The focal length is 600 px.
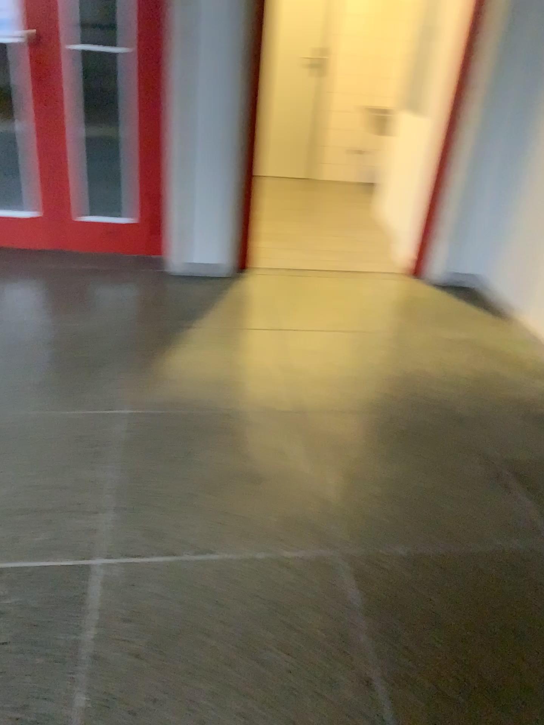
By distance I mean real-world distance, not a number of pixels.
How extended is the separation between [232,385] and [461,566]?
3.64 ft

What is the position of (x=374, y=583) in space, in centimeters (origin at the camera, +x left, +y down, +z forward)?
(-28, 62, 164)

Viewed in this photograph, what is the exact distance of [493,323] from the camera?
324 centimetres

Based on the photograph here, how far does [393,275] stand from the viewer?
3688mm

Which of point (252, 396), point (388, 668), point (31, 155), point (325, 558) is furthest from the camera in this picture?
point (31, 155)

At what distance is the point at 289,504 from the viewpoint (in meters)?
1.87

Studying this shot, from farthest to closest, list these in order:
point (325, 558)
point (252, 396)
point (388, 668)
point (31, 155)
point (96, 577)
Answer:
point (31, 155) > point (252, 396) > point (325, 558) > point (96, 577) > point (388, 668)

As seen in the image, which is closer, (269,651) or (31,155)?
(269,651)

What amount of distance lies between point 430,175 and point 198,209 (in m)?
1.42

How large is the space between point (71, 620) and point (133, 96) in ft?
8.54

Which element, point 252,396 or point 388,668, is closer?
point 388,668

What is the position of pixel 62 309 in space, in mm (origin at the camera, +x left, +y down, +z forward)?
(996, -220, 2869)

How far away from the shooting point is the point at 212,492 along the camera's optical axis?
6.17 feet

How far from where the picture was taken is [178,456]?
6.62ft

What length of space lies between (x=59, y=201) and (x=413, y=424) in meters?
2.31

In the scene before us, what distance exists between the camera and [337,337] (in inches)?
114

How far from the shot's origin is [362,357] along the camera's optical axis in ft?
9.02

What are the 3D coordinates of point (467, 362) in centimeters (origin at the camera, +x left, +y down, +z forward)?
(-92, 4, 281)

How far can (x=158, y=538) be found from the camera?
170 cm

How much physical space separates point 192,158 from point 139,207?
52cm

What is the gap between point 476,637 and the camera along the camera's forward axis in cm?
151

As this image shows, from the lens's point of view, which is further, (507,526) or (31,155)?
(31,155)

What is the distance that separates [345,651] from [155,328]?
174 cm
